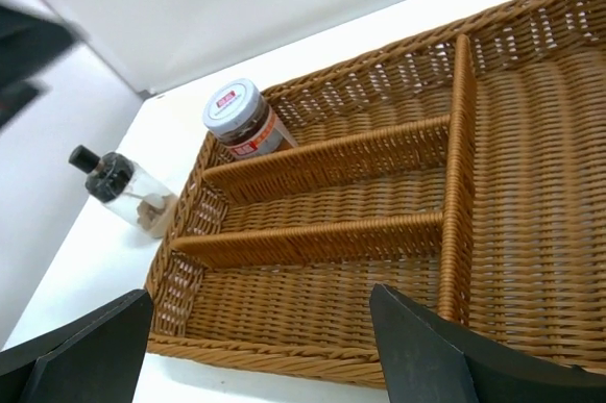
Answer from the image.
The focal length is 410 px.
TCP-closest the wicker tray at x=277, y=247 or the bottle at x=118, y=181: the wicker tray
fingertips to the jar at x=238, y=115 along approach axis: 25 centimetres
the jar at x=238, y=115 horizontal side vs hand: left
